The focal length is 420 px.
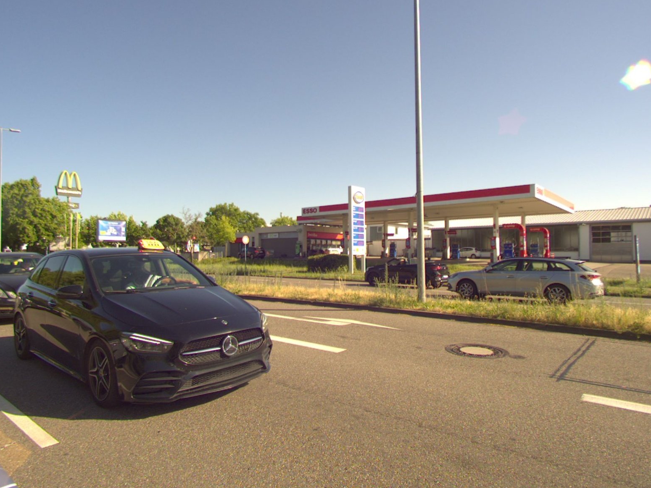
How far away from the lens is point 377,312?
9739 millimetres

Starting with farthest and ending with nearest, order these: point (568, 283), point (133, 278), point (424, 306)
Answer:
point (568, 283)
point (424, 306)
point (133, 278)

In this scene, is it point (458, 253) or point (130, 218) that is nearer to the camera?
point (458, 253)

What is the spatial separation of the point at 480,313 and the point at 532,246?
38386 millimetres

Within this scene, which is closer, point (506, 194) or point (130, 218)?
point (506, 194)

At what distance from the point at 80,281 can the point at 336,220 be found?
149 feet

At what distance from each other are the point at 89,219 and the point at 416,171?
80.9m

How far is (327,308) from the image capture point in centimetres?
1038

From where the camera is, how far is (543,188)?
33.3m

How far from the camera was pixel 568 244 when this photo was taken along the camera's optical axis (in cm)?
5078

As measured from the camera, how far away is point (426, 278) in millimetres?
9858

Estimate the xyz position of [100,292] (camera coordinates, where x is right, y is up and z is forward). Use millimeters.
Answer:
(-2299, -477, 4178)

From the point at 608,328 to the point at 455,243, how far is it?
41.8m

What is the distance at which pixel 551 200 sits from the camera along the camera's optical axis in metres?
35.3

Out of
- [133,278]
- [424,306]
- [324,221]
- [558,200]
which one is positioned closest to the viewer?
[133,278]

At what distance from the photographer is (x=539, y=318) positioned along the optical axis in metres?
7.96

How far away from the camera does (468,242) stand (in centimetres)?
5793

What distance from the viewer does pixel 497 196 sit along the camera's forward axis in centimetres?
3308

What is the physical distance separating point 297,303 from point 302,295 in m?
0.34

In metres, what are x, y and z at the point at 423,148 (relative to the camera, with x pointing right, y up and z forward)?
(2.28, 2.19, 9.95)

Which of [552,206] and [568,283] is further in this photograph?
[552,206]

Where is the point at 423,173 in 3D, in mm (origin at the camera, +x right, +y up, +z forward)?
(2302, 1622, 10019)

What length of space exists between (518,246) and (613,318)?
1523 inches
